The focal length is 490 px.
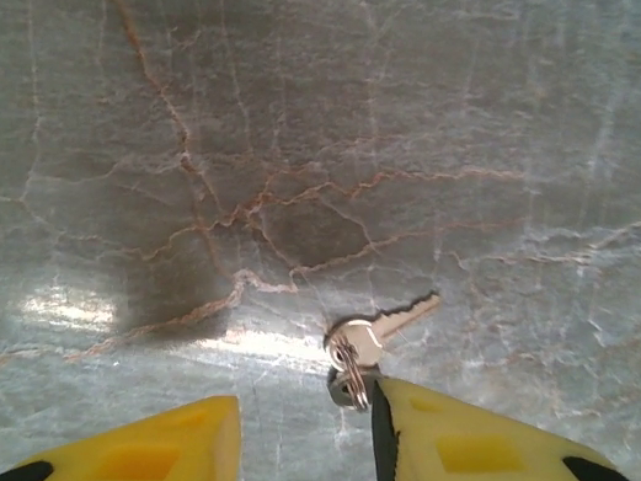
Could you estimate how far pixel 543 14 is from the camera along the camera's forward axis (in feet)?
0.33

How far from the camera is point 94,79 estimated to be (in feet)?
0.28

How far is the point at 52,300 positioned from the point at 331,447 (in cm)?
7.9

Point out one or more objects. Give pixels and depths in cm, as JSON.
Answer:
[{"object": "key", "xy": [377, 335], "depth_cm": 12.0}]

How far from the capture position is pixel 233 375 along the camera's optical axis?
0.12 m

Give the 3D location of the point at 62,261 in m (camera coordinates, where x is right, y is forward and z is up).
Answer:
(-0.052, 0.095, -0.004)

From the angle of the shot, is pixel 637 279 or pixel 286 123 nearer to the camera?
pixel 286 123

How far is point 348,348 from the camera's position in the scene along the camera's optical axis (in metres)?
0.12

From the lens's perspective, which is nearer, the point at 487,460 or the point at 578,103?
the point at 487,460

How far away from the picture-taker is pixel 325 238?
10.7cm

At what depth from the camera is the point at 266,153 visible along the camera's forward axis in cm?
9.7

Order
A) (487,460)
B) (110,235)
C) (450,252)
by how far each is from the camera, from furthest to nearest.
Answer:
(450,252), (110,235), (487,460)

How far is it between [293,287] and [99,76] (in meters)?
0.06

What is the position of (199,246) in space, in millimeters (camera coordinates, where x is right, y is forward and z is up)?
(-25, 101, -1)

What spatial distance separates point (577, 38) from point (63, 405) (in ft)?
0.46

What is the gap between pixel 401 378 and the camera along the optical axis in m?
0.13

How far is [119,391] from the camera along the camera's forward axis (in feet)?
0.36

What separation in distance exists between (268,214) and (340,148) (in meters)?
0.02
